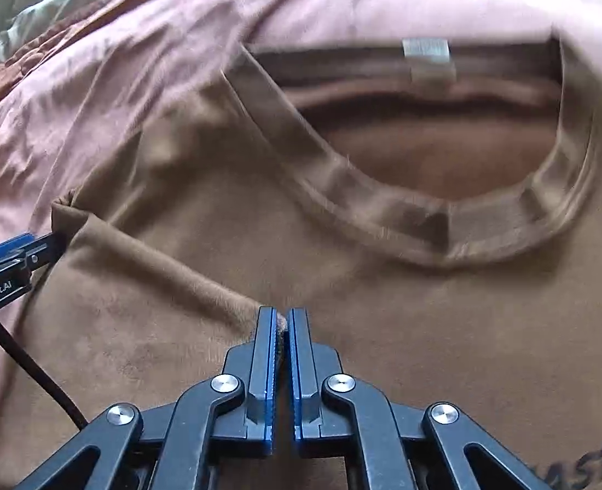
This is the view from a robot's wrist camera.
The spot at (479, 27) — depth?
By my estimate, the spot at (479, 27) is 15.5 centimetres from the camera.
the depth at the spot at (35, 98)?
From the viewpoint of this photo, the spot at (35, 98) is 26.9 centimetres away.
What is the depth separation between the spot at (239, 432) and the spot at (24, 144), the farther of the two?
From the viewpoint, the spot at (24, 144) is farther than the spot at (239, 432) by approximately 19.2 centimetres.
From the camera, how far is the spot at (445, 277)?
The spot at (445, 277) is at a depth of 11.7 centimetres.
